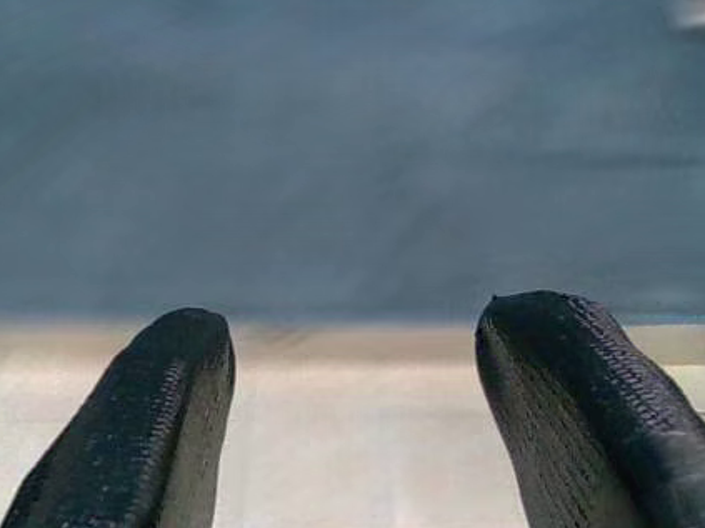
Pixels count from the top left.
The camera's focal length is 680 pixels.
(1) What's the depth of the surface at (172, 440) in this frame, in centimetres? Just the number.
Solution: 6.5
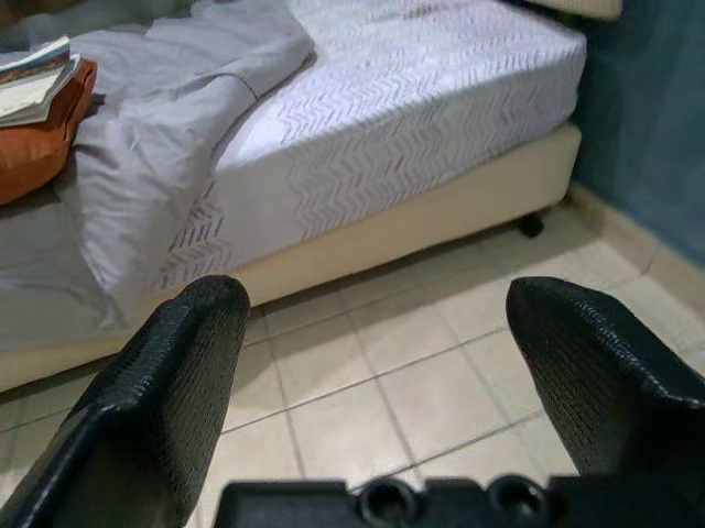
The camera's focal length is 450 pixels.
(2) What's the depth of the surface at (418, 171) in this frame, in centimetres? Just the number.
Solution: 83.6
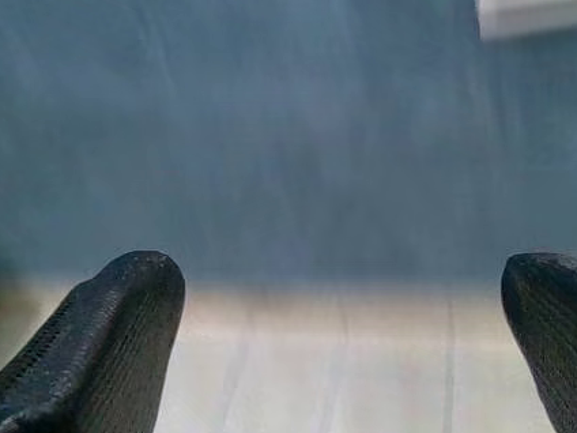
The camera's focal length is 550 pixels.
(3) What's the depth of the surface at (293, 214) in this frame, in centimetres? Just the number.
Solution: 81.7
